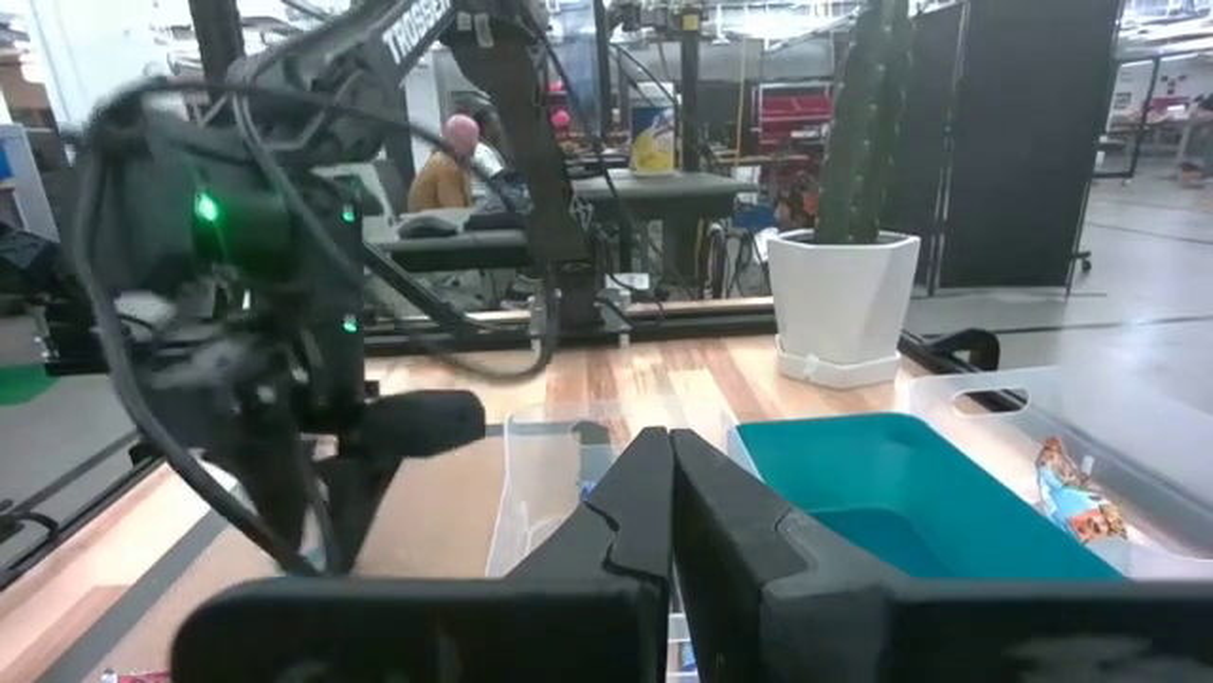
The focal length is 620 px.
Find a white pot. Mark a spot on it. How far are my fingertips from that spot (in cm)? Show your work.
Where the fingertips would meet: pixel (665, 449), depth ≈ 10.9 cm
White pot: pixel (840, 283), depth ≈ 58.8 cm
Ahead = object depth - fingertip depth = 58.8 - 10.9 = 47.9 cm
Right of the fingertips ≈ 21.3 cm
Down from the fingertips ≈ -7.6 cm
Total distance = sqrt(ahead^2 + right^2 + down^2) = sqrt(47.9^2 + 21.3^2 + (-7.6)^2) = 53.0 cm
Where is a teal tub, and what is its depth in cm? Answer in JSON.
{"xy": [865, 467], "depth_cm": 40.6}
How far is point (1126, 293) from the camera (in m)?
3.403
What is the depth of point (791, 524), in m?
0.069
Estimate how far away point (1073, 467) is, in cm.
43.7
